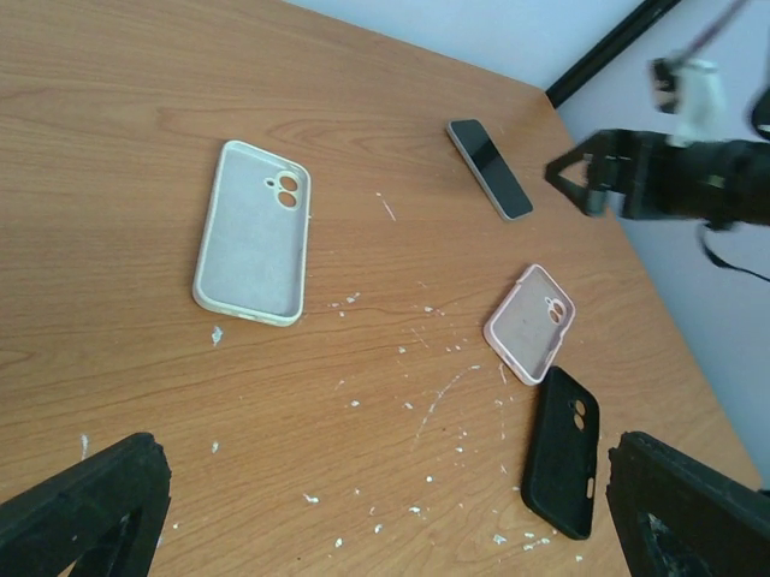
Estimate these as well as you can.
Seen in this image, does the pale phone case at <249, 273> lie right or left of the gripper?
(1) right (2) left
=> 2
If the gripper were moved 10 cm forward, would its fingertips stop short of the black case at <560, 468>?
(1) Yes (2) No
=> 1
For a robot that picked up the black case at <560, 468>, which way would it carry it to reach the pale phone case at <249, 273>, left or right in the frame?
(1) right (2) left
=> 2
